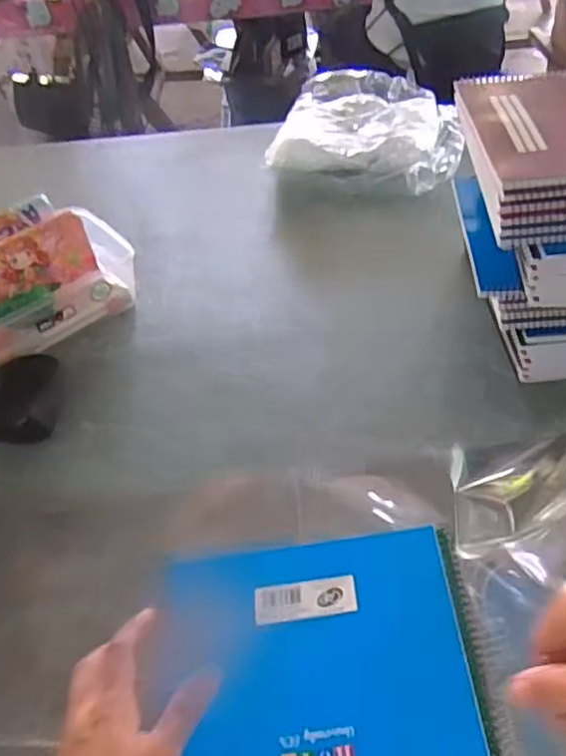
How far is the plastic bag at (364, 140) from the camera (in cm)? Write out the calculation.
Edges: (285, 119), (463, 153)
Real size ~ 27.7 cm
Apparent size = sqrt((463 - 285)**2 + (153 - 119)**2) = 181 px
Focal length ~ 660 px
Distance from the camera = focal length * real size / apparent size = 660 * 27.7 / 181 = 101.0 cm
